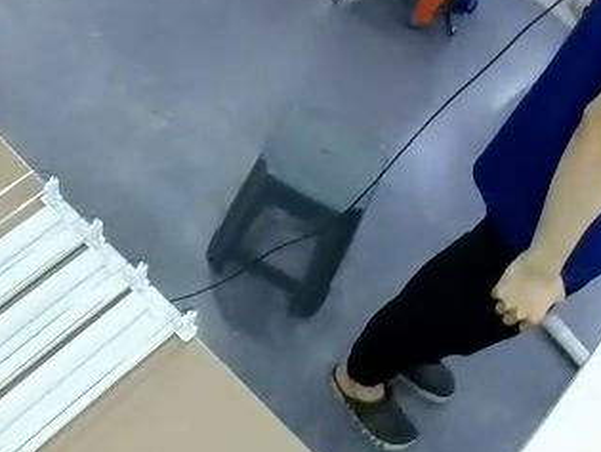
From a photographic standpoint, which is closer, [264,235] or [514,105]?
[264,235]

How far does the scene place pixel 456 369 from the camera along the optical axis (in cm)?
183.9

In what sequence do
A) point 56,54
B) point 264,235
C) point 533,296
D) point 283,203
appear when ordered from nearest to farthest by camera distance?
1. point 533,296
2. point 283,203
3. point 264,235
4. point 56,54

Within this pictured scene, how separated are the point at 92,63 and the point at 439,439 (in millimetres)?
1512

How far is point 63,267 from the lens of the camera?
0.728m

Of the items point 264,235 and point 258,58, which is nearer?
point 264,235

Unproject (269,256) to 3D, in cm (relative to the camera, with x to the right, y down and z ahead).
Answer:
(-7.8, 7.8, 177.7)

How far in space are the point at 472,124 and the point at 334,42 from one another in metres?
0.560

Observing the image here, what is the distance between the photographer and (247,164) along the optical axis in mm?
2007

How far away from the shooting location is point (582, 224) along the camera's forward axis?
2.680 feet

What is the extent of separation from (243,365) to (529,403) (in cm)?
83.1

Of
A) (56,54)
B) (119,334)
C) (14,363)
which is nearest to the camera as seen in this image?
(14,363)

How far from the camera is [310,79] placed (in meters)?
2.270

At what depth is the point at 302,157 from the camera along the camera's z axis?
1521 mm

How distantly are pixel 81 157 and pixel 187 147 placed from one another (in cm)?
31.2

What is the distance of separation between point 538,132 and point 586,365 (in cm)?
31.6

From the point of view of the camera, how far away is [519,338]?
194.7 cm

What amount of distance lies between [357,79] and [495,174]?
1402mm

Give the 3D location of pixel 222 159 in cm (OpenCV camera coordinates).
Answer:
(-22.5, -19.6, 199.5)

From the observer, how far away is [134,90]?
2048 mm

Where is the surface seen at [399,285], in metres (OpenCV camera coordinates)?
(0.283, 0.163, 1.933)

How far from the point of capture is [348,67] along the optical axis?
2.350 m

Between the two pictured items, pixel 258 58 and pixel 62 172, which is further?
pixel 258 58
